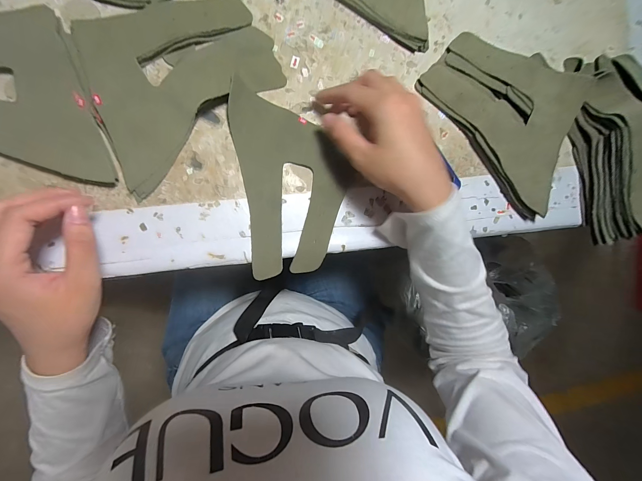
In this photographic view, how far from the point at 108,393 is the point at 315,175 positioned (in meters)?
0.278

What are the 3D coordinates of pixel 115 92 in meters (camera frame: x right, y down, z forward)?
(-0.172, -0.124, 0.236)

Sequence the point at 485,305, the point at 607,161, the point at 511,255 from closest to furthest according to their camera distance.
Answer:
the point at 485,305 → the point at 607,161 → the point at 511,255

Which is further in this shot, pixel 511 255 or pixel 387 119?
pixel 511 255

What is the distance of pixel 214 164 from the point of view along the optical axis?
0.882 feet

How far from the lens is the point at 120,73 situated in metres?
0.237

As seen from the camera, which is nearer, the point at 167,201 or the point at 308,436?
the point at 308,436

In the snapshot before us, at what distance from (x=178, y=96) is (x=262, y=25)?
0.365 feet

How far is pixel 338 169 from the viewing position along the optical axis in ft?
0.947

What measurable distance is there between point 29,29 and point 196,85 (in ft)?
0.447

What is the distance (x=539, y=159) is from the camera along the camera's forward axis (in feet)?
1.034

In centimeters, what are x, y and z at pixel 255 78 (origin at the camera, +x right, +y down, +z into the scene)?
(-6.2, -15.2, 26.9)

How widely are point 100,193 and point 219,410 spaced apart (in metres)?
0.210

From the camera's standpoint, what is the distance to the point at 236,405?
0.628 ft

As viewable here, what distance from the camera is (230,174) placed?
272mm

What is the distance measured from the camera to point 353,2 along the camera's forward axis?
283 mm

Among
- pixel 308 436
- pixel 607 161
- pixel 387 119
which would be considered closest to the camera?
pixel 308 436

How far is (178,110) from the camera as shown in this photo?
0.242 metres

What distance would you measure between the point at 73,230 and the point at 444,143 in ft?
1.119

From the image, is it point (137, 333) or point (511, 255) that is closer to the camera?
point (511, 255)

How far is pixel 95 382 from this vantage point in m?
0.239

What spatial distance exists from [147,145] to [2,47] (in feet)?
0.425

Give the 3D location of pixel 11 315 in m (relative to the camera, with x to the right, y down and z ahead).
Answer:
(-0.201, 0.049, 0.181)
